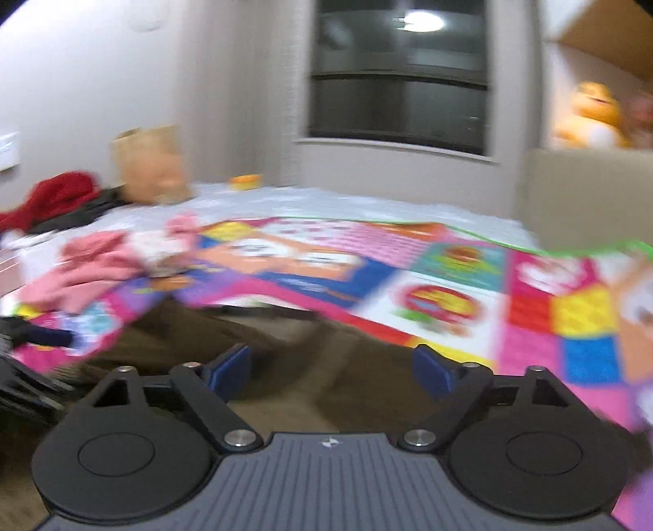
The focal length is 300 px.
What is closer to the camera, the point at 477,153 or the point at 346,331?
the point at 346,331

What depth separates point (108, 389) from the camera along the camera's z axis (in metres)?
0.067

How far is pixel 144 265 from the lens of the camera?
1.572 ft

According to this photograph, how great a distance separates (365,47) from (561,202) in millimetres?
1972

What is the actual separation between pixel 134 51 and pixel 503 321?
7.044ft

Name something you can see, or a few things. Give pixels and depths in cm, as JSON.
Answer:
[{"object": "brown sweater", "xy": [285, 368], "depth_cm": 28.1}]

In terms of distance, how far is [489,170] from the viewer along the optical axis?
179.2cm

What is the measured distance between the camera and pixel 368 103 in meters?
2.047

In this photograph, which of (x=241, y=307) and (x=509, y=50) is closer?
(x=241, y=307)

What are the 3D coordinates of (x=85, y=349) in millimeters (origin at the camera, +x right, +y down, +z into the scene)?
(-312, 94, 289)

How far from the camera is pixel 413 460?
49 mm

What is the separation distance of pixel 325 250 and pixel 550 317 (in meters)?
0.446

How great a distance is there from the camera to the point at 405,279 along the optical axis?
0.519 meters

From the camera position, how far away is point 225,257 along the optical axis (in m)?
0.579

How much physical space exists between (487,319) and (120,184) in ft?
4.348

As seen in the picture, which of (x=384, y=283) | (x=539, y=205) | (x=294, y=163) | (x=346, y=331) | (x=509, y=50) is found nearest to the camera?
(x=346, y=331)

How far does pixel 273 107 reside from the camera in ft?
6.865

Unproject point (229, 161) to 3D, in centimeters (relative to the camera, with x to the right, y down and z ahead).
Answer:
(-82.0, -94.6, 229.6)
